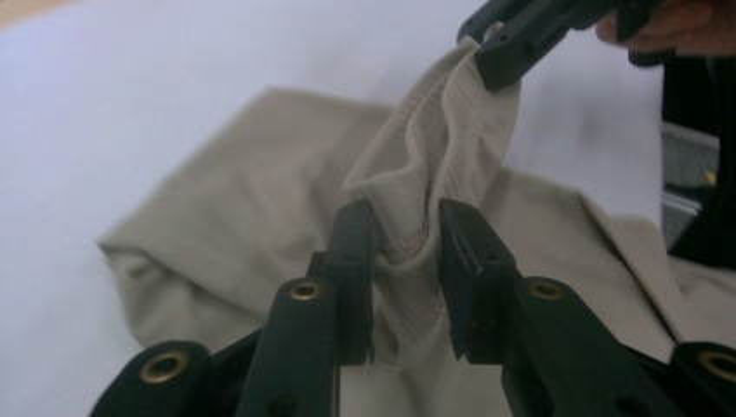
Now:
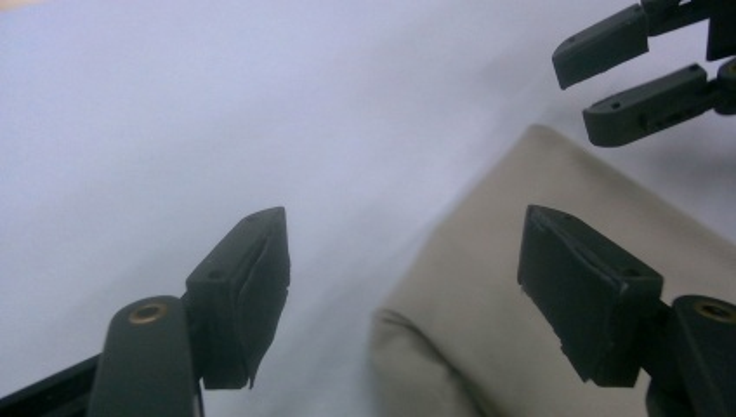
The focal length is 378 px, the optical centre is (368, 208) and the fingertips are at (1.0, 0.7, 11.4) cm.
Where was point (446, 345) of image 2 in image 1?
[195, 275]
